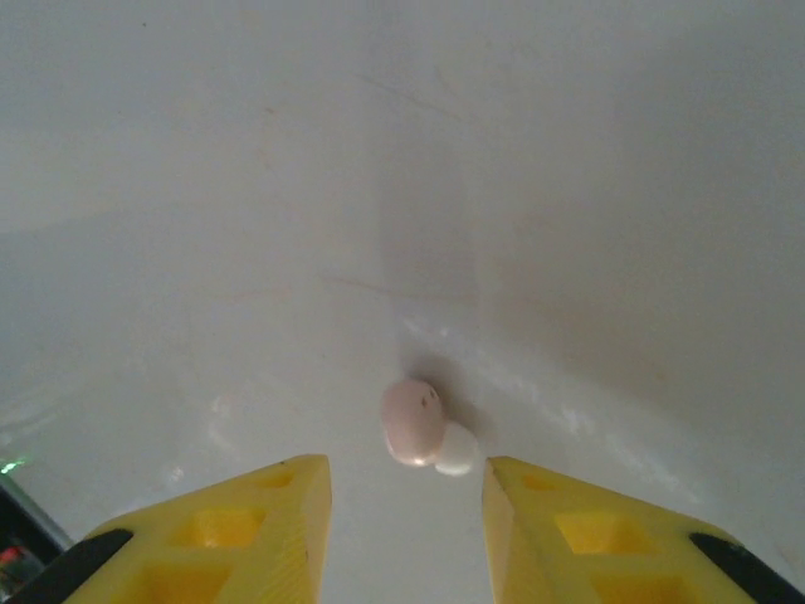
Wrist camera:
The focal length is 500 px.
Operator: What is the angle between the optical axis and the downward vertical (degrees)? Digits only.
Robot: 34
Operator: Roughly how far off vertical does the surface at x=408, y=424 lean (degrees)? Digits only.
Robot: 56
